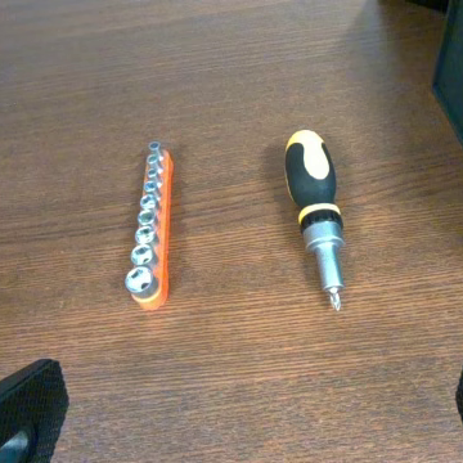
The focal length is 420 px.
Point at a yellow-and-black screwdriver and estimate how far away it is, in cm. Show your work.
Pixel: (310, 172)
Opposite edges: (300, 223), (339, 216)
Size in the image = sqrt((339 - 300)**2 + (223 - 216)**2) = 40 px
Physical size ~ 2.3 cm
Depth = focal length * physical size / size in the image = 420 * 2.3 / 40 = 24.1 cm
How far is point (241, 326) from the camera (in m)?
0.228
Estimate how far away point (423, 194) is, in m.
0.264
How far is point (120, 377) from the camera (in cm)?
22.0
